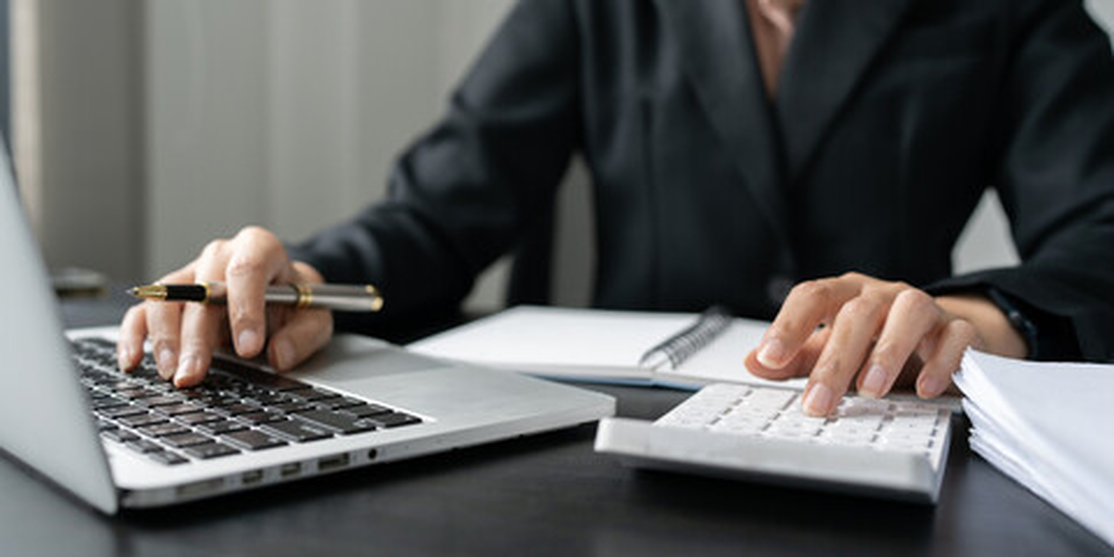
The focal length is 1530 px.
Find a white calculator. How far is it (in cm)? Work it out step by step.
Pixel: (792, 439)
Edge pixels: (597, 435), (945, 449)
Size in the image = sqrt((945 - 597)**2 + (449 - 435)**2) = 348 px
Real size ~ 16.4 cm
Distance = focal length * real size / size in the image = 1530 * 16.4 / 348 = 72.1 cm
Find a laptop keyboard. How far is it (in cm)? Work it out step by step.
Pixel: (216, 409)
Edge pixels: (91, 400), (416, 423)
Size in the image = sqrt((416 - 91)**2 + (423 - 400)**2) = 326 px
Real size ~ 16.6 cm
Distance = focal length * real size / size in the image = 1530 * 16.6 / 326 = 77.9 cm
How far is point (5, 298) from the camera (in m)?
0.681
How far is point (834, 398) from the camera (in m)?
0.818
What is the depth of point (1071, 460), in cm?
71.3
